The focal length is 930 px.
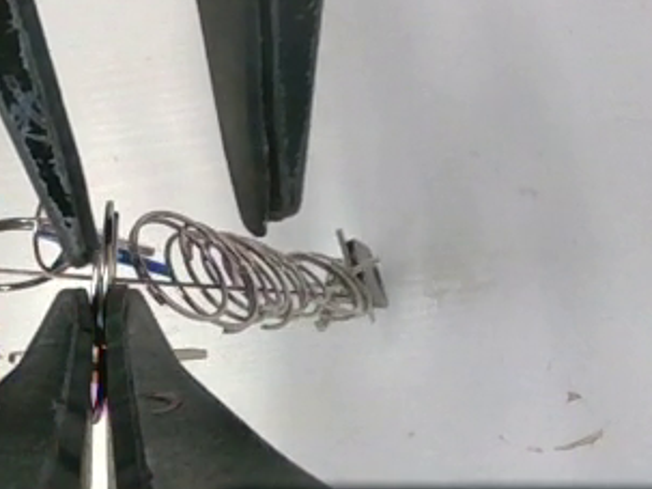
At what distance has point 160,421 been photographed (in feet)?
0.29

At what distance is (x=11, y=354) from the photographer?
396 millimetres

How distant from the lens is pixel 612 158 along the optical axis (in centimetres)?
38.3

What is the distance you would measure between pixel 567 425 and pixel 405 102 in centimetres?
13.7

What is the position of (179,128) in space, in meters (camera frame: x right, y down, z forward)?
(-0.064, -0.051, 0.400)

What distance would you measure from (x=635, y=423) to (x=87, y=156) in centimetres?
24.0

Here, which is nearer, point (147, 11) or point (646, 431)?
point (646, 431)

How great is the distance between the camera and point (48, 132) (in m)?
0.12

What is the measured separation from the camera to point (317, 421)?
1.254 ft

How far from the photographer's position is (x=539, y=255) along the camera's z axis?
1.252 feet

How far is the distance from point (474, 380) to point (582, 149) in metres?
0.10

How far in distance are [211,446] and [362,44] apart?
328mm

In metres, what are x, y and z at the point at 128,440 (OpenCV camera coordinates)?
(-0.019, 0.018, 0.086)

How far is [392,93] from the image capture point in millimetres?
393

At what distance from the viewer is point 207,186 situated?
396 mm

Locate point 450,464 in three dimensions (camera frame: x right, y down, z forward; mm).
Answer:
(44, 83, 377)

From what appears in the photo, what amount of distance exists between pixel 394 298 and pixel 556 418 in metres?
0.07

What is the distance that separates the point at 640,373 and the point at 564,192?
0.233 feet

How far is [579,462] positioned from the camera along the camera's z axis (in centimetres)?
37.3
